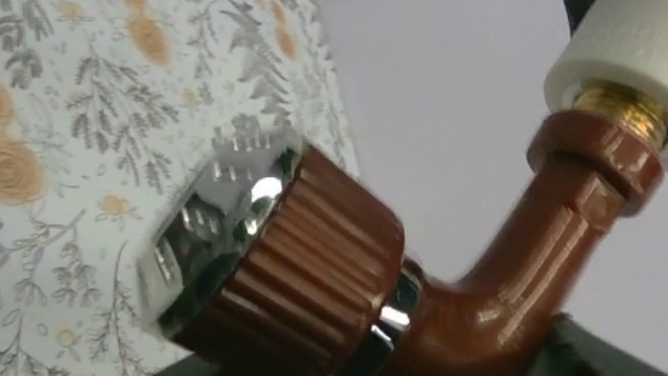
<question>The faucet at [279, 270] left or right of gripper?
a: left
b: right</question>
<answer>a</answer>
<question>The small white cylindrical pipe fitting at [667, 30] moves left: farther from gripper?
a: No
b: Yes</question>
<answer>a</answer>
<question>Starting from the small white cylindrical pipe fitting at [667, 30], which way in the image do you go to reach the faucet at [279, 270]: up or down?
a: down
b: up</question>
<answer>a</answer>
